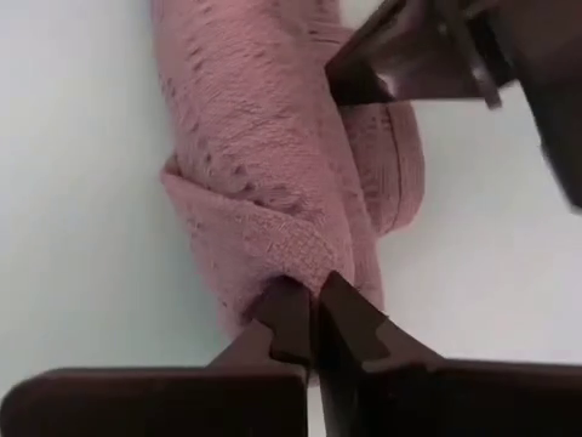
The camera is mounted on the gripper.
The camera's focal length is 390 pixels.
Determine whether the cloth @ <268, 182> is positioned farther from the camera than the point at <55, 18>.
Nope
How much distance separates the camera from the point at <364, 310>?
That's 3.1 inches.
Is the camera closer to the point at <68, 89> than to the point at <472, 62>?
Nope
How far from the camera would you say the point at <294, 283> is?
It's roughly 3.7 inches from the lens.
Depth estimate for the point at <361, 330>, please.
Depth: 2.8 inches.
